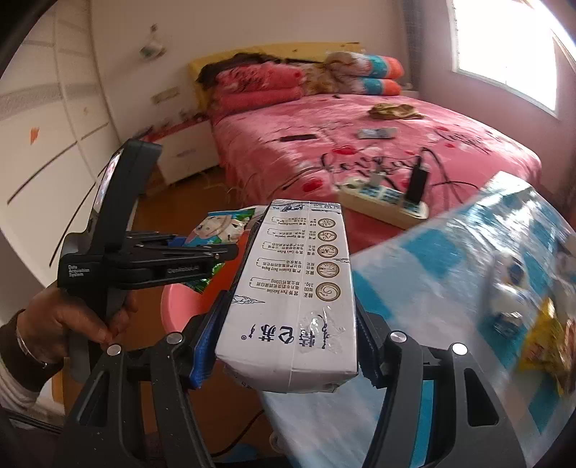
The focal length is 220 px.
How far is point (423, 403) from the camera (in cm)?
9.8
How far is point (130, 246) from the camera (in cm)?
12.6
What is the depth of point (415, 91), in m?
1.939
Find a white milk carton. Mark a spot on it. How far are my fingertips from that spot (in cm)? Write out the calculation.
Where the fingertips would meet: at (291, 299), depth ≈ 12.9 cm
White milk carton: at (288, 330), depth ≈ 7.9 cm
Ahead = object depth − fingertip depth = 7.9 − 12.9 = -5.0 cm
Right of the fingertips ≈ -0.2 cm
Down from the fingertips ≈ -0.1 cm
Distance = √(ahead² + right² + down²) = √((-5.0)² + (-0.2)² + (-0.1)²) = 5.0 cm
